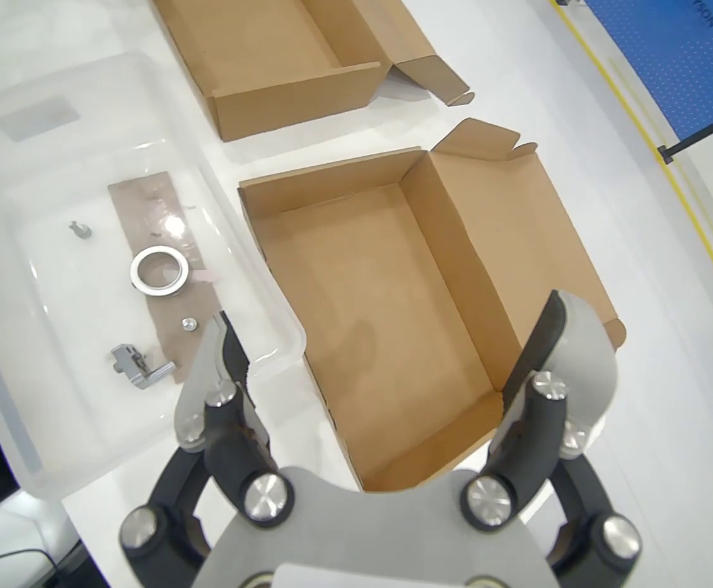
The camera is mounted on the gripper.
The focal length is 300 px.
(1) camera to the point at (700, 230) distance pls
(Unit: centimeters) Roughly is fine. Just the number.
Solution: 194
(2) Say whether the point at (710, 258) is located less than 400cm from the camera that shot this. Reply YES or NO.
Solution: YES
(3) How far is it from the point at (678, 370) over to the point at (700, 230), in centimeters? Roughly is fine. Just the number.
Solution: 120
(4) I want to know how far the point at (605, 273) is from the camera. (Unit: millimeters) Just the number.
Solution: 1549
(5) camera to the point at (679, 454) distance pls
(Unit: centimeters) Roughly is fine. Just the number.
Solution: 141
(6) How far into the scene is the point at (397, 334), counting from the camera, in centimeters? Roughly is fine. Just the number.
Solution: 35
